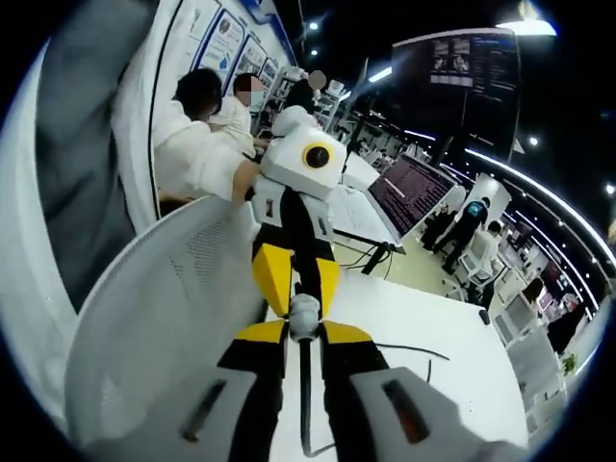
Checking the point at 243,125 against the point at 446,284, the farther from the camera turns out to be the point at 446,284.
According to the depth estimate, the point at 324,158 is 0.19 m from the camera.
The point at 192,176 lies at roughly 0.23 m from the camera.
